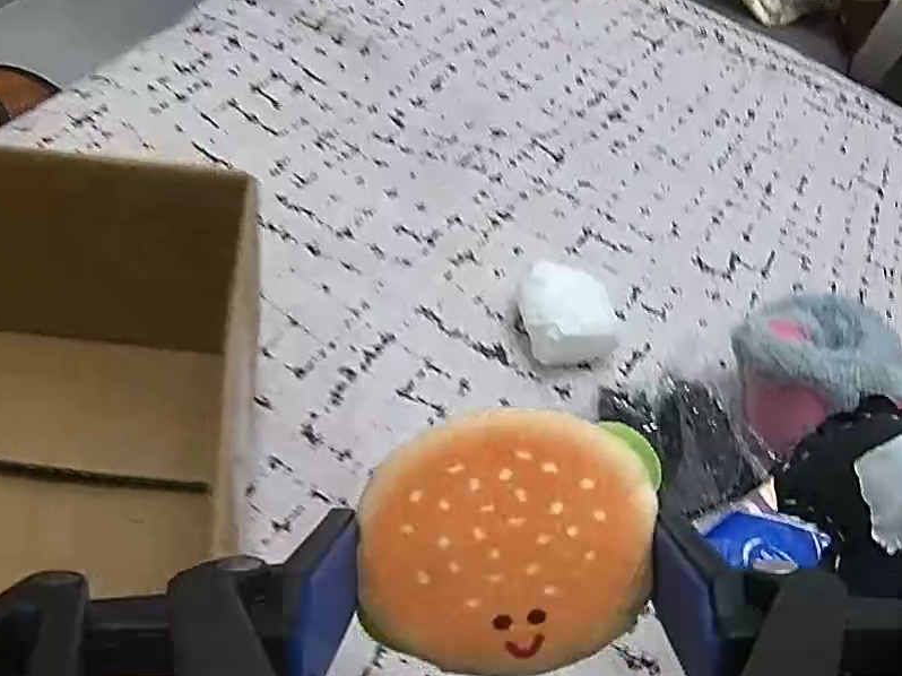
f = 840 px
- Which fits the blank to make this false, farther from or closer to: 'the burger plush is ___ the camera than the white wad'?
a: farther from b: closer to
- a: farther from
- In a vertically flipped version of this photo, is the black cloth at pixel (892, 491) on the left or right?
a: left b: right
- b: right
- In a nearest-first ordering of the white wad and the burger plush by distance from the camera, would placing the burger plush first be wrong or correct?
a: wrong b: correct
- b: correct
